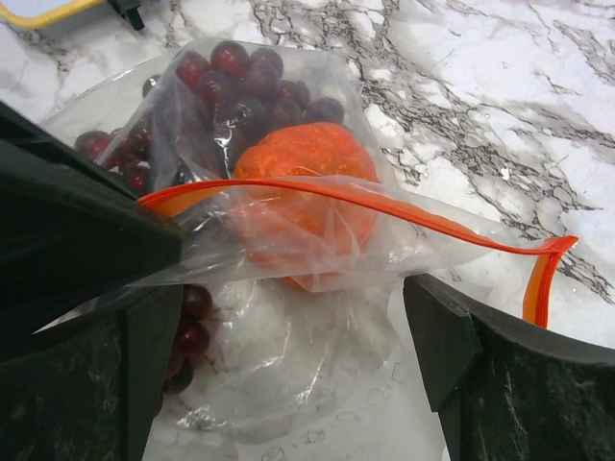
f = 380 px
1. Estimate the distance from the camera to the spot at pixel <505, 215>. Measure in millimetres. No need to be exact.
225 millimetres.
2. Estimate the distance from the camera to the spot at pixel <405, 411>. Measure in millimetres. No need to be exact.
185 millimetres.
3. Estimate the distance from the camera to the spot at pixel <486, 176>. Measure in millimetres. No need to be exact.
236 millimetres.
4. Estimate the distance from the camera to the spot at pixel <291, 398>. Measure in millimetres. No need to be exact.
189 millimetres.
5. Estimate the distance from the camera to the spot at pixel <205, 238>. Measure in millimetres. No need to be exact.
123 millimetres.
